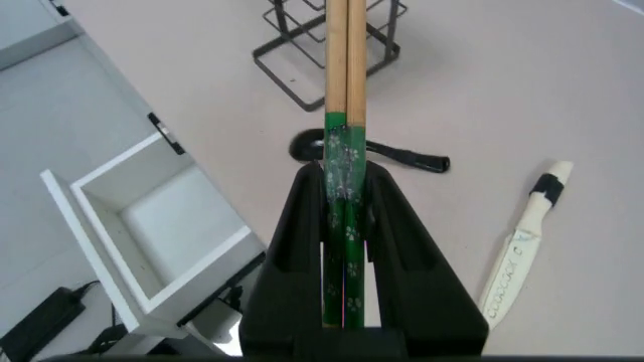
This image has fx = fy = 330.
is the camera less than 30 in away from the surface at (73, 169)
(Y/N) N
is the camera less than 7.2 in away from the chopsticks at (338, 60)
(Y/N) Y
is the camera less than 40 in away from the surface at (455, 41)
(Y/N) Y
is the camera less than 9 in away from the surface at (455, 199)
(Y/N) N
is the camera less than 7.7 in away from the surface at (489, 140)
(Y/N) N
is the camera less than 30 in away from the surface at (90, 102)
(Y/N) N
